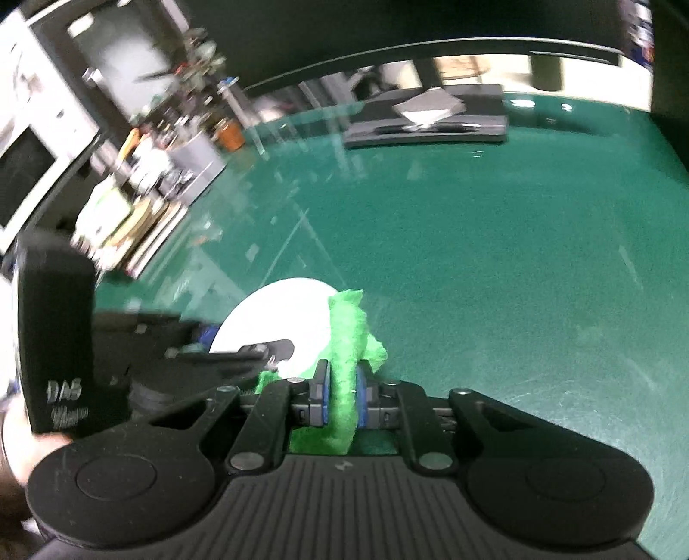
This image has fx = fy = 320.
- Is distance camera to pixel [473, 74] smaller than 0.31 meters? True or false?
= false
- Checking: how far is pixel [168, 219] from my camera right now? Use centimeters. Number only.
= 43.8
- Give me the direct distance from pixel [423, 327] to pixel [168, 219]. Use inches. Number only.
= 16.5
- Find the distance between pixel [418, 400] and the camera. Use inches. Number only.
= 3.3
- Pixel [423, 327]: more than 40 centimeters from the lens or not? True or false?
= false
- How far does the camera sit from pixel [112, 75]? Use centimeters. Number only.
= 77.1
